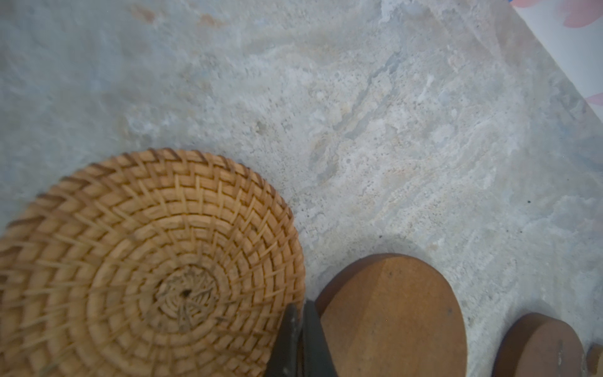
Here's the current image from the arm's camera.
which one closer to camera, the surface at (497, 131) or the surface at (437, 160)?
surface at (437, 160)
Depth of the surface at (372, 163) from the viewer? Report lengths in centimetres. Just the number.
12.1
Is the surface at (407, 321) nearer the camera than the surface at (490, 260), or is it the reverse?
surface at (407, 321)
